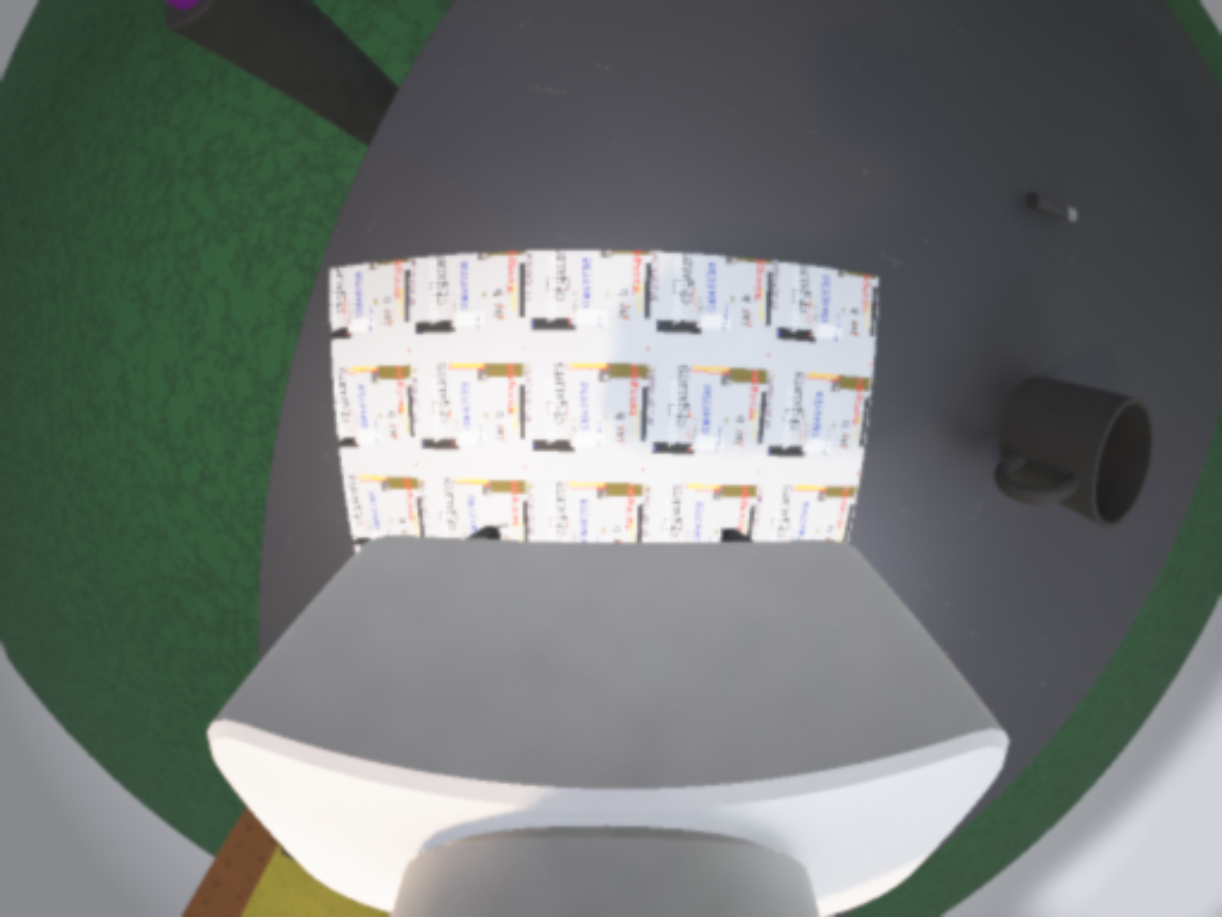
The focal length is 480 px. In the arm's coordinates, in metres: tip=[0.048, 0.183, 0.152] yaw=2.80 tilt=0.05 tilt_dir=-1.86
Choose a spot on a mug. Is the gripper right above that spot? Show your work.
Mug: pixel (1070, 447)
Spot straight below the gripper: (611, 459)
Gap right in the image ~ 0.252 m
Gap up in the image ~ 0.026 m
Image right, in the arm's axes = (cos(yaw), sin(yaw)) = (cos(2.80), sin(2.80)) = (-0.942, 0.335)
Image up, in the arm's axes = (-sin(yaw), cos(yaw)) = (-0.335, -0.942)
Move = gap right * image right + gap up * image up = 0.252 * (-0.942, 0.335) + 0.026 * (-0.335, -0.942) = (-0.246, 0.060) m
Target = tip + move = (0.048, 0.183) + (-0.246, 0.060) = (-0.198, 0.243) m
Distance to move = sqrt((-0.246)**2 + 0.060**2) = 0.253 m
Lined up (within 0.02 m)? 0.253 >= 0.02, so no
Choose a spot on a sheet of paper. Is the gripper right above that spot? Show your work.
Sheet of paper: pixel (602, 395)
Spot straight below the gripper: (611, 459)
Gap right in the image ~ -0.005 m
Gap up in the image ~ 0.032 m
Image right, in the arm's axes = (cos(yaw), sin(yaw)) = (cos(2.80), sin(2.80)) = (-0.942, 0.335)
Image up, in the arm's axes = (-sin(yaw), cos(yaw)) = (-0.335, -0.942)
Move = gap right * image right + gap up * image up = -0.005 * (-0.942, 0.335) + 0.032 * (-0.335, -0.942) = (-0.006, -0.032) m
Target = tip + move = (0.048, 0.183) + (-0.006, -0.032) = (0.042, 0.151) m
Distance to move = sqrt((-0.006)**2 + (-0.032)**2) = 0.033 m
Lined up (within 0.02 m)? 0.033 >= 0.02, so no
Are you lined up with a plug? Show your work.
Plug: pixel (1051, 206)
Spot straight below the gripper: (611, 459)
Gap right in the image ~ 0.285 m
Gap up in the image ~ 0.175 m
Image right, in the arm's axes = (cos(yaw), sin(yaw)) = (cos(2.80), sin(2.80)) = (-0.942, 0.335)
Image up, in the arm's axes = (-sin(yaw), cos(yaw)) = (-0.335, -0.942)
Move = gap right * image right + gap up * image up = 0.285 * (-0.942, 0.335) + 0.175 * (-0.335, -0.942) = (-0.327, -0.069) m
Target = tip + move = (0.048, 0.183) + (-0.327, -0.069) = (-0.279, 0.114) m
Distance to move = sqrt((-0.327)**2 + (-0.069)**2) = 0.334 m
Lined up (within 0.02 m)? 0.334 >= 0.02, so no
